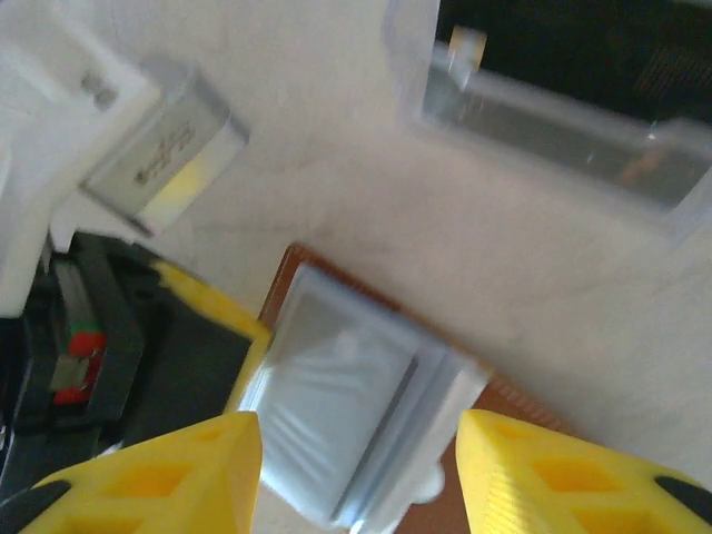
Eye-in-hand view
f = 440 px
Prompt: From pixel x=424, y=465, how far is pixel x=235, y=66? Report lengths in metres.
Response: 0.194 m

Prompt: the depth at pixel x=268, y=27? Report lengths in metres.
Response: 0.191 m

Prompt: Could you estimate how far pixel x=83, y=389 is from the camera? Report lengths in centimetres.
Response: 10.8 cm

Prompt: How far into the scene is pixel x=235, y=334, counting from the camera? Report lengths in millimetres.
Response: 156 mm

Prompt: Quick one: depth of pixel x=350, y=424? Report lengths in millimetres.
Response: 180 mm

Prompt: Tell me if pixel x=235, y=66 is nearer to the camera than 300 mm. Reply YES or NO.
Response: YES

